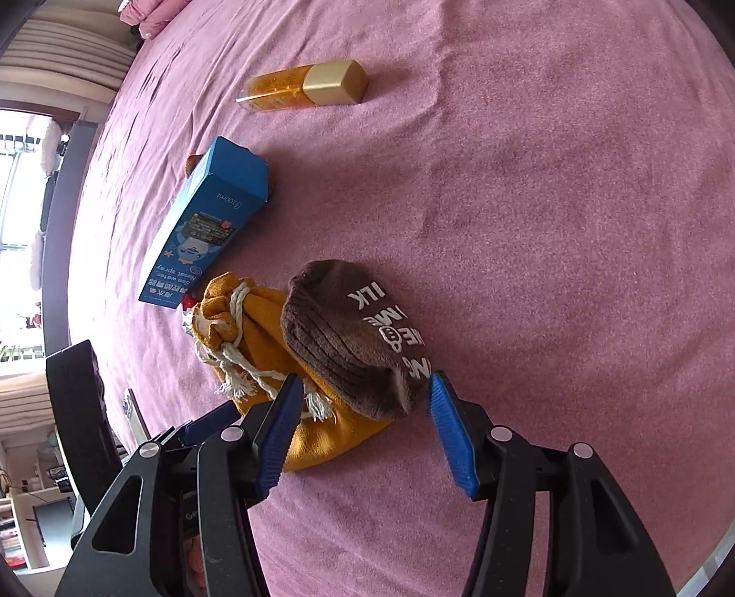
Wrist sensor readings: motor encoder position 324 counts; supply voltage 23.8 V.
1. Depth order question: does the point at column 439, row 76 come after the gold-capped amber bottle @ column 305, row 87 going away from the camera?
No.
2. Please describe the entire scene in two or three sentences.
A black gripper with blue-lined fingers is positioned above a pink fabric surface. On the fabric are a mustard-yellow drawstring pouch, a brown knitted item with white lettering, a blue box and a small amber bottle with a gold cap. A bright window and some shelving are visible along the left side.
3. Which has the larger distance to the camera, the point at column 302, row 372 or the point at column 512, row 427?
The point at column 302, row 372 is deeper.
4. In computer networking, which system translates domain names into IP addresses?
The Domain Name System (DNS)
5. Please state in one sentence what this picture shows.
The picture shows a gripper over a pink fabric surface on which several small household items are lying.
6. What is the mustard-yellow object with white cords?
A drawstring pouch
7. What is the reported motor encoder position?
324 counts
